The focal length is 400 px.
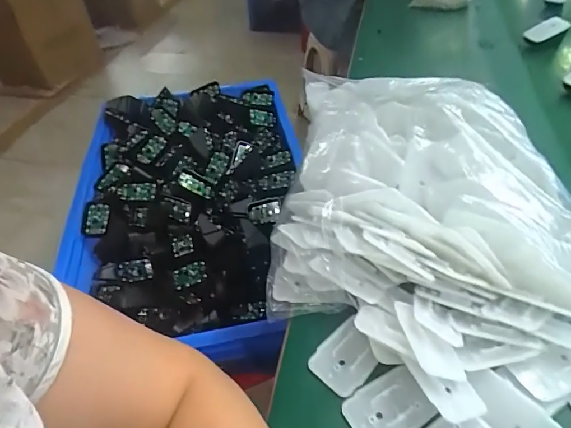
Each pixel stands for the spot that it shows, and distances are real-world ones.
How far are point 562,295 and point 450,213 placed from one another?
0.105 meters

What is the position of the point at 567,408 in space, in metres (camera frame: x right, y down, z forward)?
(0.207, 0.143, 0.295)

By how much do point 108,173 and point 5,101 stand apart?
1.404 meters

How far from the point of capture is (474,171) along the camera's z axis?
14.12 inches

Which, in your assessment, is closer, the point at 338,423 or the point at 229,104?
the point at 338,423

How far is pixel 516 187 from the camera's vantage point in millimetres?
341

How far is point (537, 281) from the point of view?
319mm

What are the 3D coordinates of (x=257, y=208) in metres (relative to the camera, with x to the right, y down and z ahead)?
(-0.047, -0.009, 0.660)

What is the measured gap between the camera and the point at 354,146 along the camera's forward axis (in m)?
0.403

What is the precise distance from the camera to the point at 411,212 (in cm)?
36.8

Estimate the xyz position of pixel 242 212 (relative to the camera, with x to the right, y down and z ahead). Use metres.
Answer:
(-0.072, -0.003, 0.668)

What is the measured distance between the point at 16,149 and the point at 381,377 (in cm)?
189.6

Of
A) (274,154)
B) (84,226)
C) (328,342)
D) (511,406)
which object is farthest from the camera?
(274,154)

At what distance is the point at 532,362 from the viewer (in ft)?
1.036

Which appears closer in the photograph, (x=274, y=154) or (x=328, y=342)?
(x=328, y=342)

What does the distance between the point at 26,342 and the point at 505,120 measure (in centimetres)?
44.7

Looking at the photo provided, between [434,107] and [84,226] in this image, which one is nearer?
[434,107]

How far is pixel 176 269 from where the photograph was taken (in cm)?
59.0

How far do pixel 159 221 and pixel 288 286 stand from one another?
345mm

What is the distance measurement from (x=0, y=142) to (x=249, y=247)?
1582 millimetres

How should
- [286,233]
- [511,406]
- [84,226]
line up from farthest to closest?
[84,226] → [286,233] → [511,406]

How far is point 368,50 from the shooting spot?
2.585ft

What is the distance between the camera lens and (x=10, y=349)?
19.2cm
